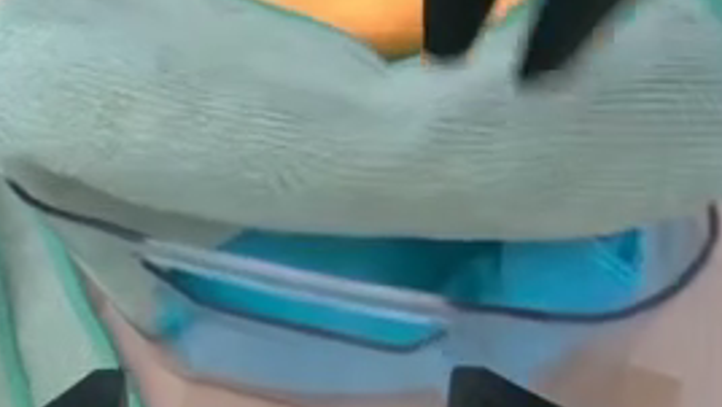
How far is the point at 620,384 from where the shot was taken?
10.98 inches

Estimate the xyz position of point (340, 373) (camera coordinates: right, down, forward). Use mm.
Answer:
(-7, 50, 256)

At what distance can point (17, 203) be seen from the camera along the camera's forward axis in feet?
1.015

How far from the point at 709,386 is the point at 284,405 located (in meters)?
0.128

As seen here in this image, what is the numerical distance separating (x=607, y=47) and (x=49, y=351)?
0.202m

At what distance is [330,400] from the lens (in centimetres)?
27.5

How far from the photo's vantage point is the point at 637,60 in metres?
0.172

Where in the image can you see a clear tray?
(421, 346)

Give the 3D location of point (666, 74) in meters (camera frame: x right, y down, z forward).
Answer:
(0.054, -0.023, 0.172)

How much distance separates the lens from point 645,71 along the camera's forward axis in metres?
0.172

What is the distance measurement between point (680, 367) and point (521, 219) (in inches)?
5.52

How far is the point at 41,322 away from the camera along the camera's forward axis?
11.32 inches

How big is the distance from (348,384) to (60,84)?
0.434 ft

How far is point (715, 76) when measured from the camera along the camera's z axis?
17.4 cm

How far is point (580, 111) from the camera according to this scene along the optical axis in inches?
6.59
